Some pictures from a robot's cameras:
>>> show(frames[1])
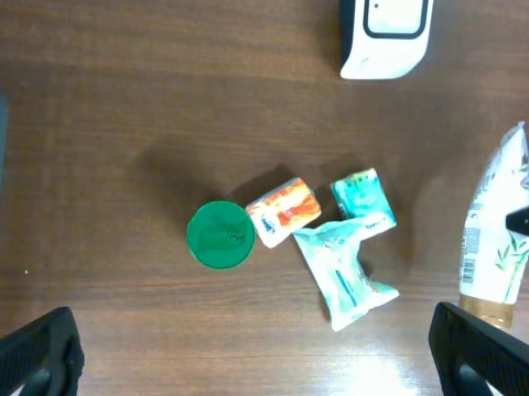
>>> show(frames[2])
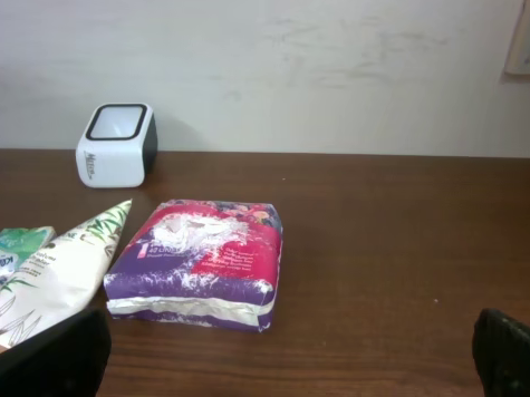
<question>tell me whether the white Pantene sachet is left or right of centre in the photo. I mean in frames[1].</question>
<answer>right</answer>
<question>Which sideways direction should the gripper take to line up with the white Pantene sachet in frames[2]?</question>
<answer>left</answer>
